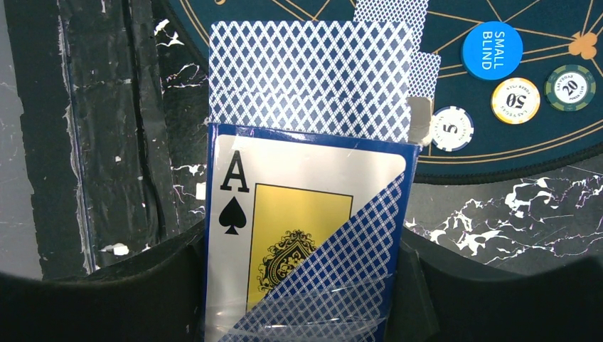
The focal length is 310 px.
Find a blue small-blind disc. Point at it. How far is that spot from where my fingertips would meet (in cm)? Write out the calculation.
Where the fingertips would meet: pixel (298, 213), depth: about 14.9 cm
Blue small-blind disc: pixel (493, 45), depth: about 26.4 cm
Forward = object depth - fingertip depth = 26.4 - 14.9 = 11.5 cm
Right of the fingertips: about 16.7 cm
Down from the fingertips: about -13.0 cm
Total distance = sqrt(forward^2 + right^2 + down^2) = sqrt(11.5^2 + 16.7^2 + (-13.0)^2) = 24.1 cm
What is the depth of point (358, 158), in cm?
9.3
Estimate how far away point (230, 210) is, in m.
0.100
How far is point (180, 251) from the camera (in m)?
0.090
